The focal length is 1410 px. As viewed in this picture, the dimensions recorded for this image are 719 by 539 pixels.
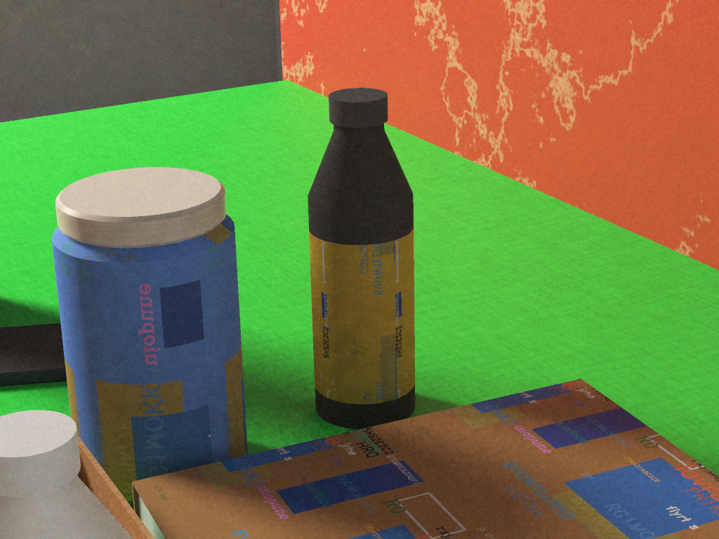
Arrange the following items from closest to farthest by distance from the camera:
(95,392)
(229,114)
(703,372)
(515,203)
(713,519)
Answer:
(713,519)
(95,392)
(703,372)
(515,203)
(229,114)

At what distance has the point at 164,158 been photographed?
4.055 ft

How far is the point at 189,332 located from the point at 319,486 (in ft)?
0.30

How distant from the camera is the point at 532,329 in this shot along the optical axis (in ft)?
2.86

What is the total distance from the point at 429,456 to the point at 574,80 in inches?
18.63

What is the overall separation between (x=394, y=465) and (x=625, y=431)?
116mm

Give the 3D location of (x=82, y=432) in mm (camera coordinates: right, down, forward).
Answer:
(-134, 79, 679)

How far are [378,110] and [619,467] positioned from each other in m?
0.21

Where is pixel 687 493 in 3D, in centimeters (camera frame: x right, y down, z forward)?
(14.6, 10.0, 62.8)

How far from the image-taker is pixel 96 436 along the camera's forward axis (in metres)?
0.67

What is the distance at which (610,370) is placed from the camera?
814 mm

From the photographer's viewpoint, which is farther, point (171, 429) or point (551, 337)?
point (551, 337)

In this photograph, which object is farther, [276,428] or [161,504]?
[276,428]

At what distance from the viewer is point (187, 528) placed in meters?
0.61

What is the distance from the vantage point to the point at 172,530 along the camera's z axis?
0.61 meters

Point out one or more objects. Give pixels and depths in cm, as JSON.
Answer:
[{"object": "jar", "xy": [151, 321], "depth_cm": 64.2}]

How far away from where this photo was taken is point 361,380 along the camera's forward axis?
74.1 centimetres

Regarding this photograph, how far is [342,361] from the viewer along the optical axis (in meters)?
0.74
